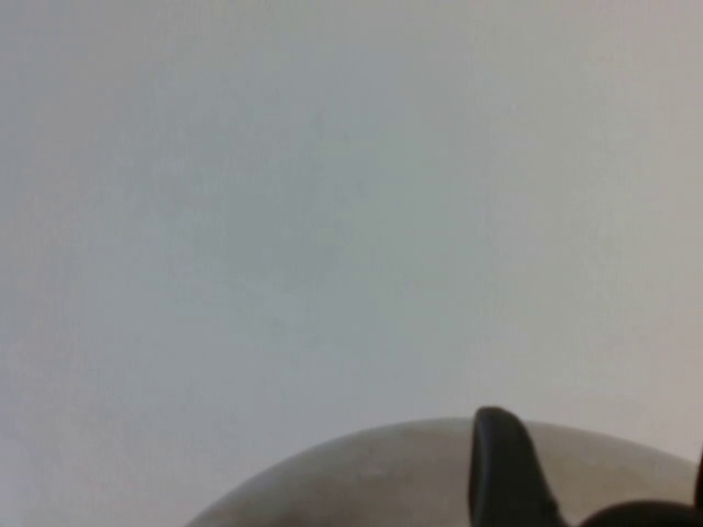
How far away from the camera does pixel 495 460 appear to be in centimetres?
9.6

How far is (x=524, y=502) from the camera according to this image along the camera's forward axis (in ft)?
0.28

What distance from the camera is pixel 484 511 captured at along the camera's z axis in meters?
0.08

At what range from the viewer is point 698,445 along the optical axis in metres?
0.41

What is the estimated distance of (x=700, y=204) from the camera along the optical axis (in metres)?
0.40
